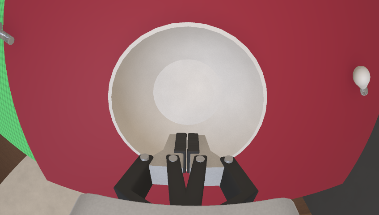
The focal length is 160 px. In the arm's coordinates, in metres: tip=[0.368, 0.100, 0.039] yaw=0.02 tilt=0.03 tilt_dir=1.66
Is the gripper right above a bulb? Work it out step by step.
Bulb: at (362, 79)
Where the gripper would land: (188, 109)
Offset right in the picture ≈ 0.223 m
Offset up in the picture ≈ 0.056 m
Picture right, in the arm's axes = (cos(yaw), sin(yaw)) = (cos(0.02), sin(0.02)) = (1.000, 0.020)
Picture up, in the arm's axes = (-sin(yaw), cos(yaw)) = (-0.020, 1.000)
Move = offset right × picture right + offset up × picture up = 0.223 × (1.000, 0.020) + 0.056 × (-0.020, 1.000) = (0.222, 0.060) m
Goal = tip + move = (0.368, 0.100) + (0.222, 0.060) = (0.590, 0.160) m
Distance to move = √(0.222² + 0.060²) = 0.230 m
Lined up (within 0.02 m)? 0.230 ≥ 0.02, so no
